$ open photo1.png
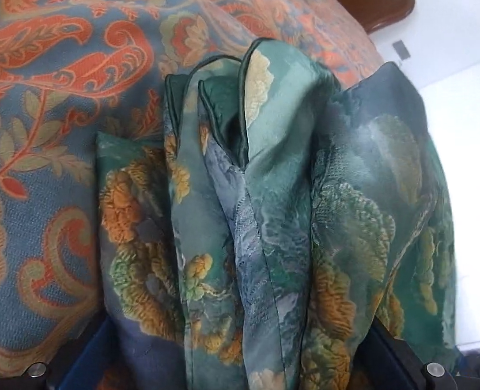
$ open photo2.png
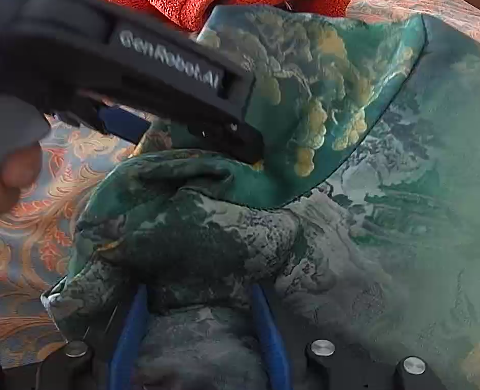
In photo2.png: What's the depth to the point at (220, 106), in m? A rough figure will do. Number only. 0.11
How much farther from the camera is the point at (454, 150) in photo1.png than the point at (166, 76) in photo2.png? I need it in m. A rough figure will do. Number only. 1.30
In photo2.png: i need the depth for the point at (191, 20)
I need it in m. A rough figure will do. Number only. 0.48
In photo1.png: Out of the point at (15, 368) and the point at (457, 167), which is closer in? point at (15, 368)
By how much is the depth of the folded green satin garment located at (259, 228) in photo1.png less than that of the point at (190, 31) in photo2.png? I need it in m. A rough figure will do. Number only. 0.44
